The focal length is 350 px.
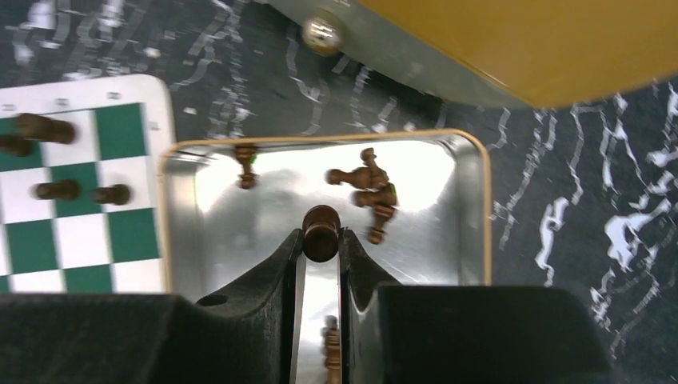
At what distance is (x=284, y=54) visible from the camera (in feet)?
0.794

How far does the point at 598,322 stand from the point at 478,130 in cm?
16.6

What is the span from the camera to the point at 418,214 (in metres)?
0.243

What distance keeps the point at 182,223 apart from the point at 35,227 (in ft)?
0.400

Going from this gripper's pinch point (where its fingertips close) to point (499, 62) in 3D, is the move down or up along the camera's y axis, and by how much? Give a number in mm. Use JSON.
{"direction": "up", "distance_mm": 70}

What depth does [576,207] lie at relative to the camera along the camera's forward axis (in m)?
0.247

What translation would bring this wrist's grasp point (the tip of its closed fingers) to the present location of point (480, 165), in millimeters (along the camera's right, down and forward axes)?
(86, -35, 44)

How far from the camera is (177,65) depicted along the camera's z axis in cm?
24.2

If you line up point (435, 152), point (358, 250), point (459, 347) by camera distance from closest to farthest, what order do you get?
point (459, 347), point (358, 250), point (435, 152)

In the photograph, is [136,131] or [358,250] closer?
[358,250]

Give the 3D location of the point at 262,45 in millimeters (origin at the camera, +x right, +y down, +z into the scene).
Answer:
(-54, -105, 242)

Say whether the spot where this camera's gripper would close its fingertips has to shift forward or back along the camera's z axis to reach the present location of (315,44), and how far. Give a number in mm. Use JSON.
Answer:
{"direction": "forward", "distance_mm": 35}

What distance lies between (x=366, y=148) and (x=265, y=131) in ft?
0.236

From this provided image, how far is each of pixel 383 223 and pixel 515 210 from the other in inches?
3.85

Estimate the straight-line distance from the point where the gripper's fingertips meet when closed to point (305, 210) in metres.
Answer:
0.096

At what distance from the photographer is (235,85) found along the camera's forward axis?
0.797 feet

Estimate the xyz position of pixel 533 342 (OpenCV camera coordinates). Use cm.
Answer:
(1.7, 1.3, 3.1)

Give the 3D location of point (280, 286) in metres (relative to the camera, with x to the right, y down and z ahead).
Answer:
(-0.014, 0.022, 0.084)

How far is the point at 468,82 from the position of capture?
0.161m

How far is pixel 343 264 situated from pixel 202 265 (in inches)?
6.93

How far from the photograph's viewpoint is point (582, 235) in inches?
9.76

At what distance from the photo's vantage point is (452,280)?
0.246 meters

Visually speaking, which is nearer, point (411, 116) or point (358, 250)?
point (358, 250)

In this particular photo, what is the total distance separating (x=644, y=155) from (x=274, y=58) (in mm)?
272

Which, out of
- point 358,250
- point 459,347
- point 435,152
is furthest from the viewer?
point 435,152

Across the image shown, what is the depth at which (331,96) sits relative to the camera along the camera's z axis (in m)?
0.243
